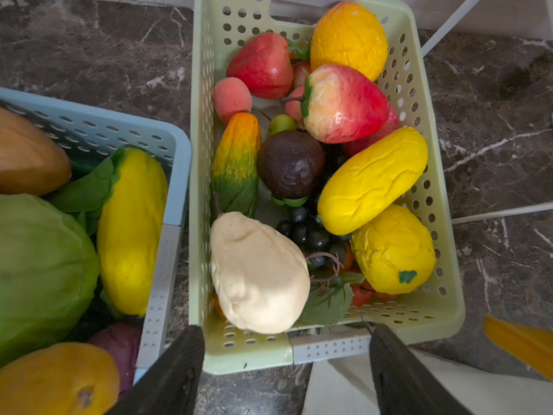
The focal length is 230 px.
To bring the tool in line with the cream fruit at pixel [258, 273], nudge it left.
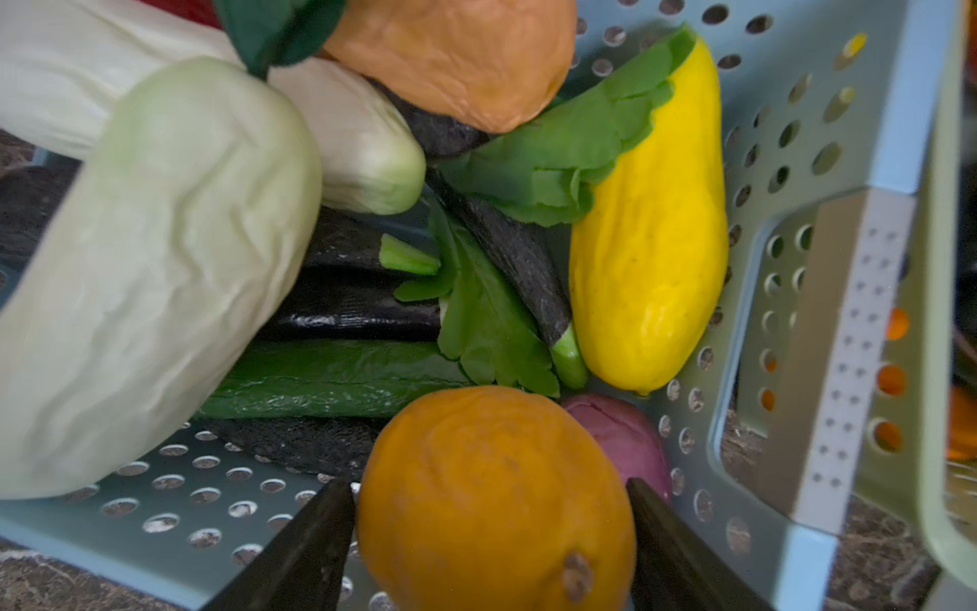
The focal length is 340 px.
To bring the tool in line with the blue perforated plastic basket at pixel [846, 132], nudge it right.
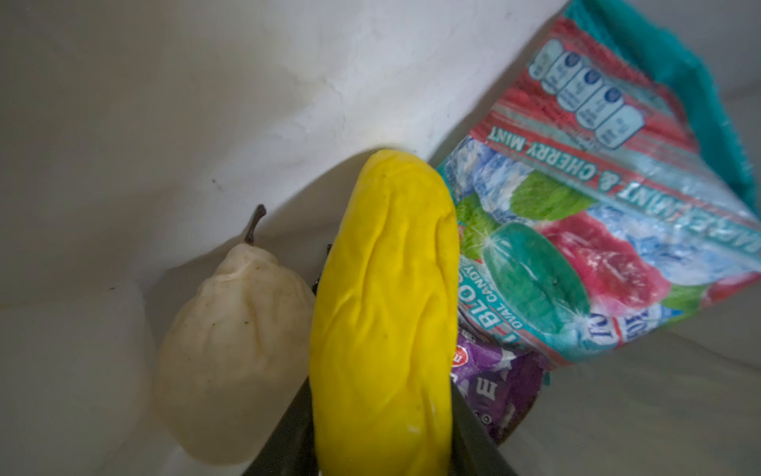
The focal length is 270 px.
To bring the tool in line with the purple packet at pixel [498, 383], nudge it right.
